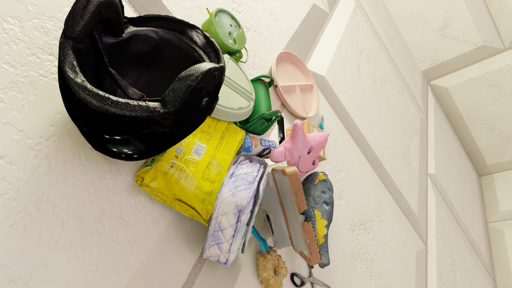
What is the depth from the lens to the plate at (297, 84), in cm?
116.6
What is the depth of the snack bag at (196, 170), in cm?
71.5
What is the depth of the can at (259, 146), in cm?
89.0
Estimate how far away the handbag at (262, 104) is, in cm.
89.7
